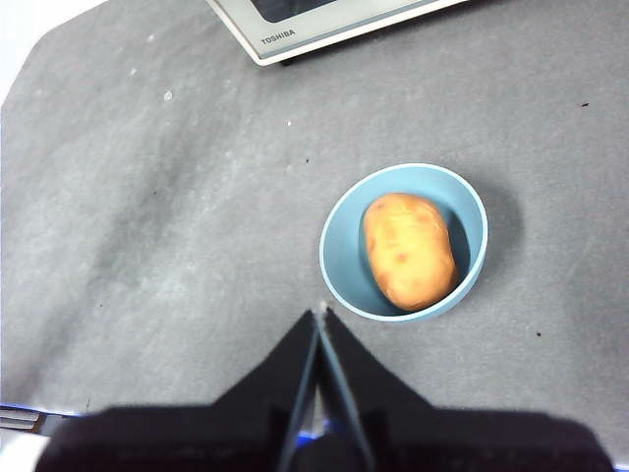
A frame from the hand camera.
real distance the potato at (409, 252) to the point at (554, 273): 4 inches.
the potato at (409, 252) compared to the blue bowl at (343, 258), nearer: The potato.
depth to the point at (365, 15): 17 inches.
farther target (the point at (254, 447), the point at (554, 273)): The point at (554, 273).
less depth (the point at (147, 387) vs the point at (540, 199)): The point at (540, 199).
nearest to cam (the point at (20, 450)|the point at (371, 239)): The point at (371, 239).
